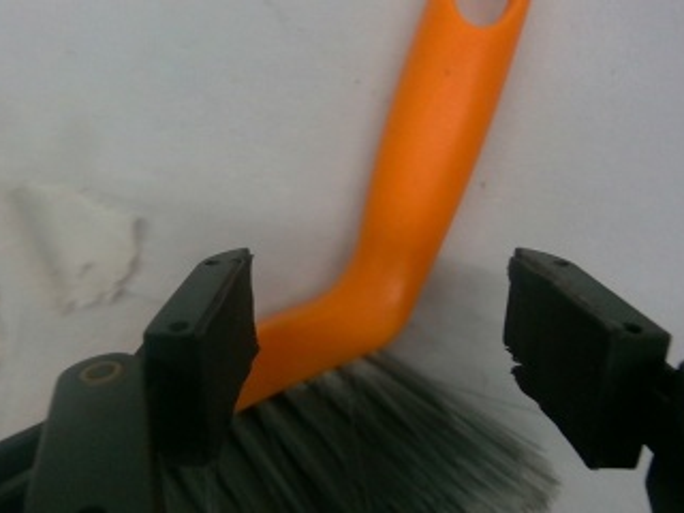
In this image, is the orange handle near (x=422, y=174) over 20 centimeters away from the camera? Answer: No
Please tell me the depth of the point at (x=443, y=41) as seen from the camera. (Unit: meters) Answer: About 0.111 meters
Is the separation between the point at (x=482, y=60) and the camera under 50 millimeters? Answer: No
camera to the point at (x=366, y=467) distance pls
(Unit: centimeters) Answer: About 13.0 centimeters
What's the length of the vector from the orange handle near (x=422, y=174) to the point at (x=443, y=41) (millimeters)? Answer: About 32 millimeters
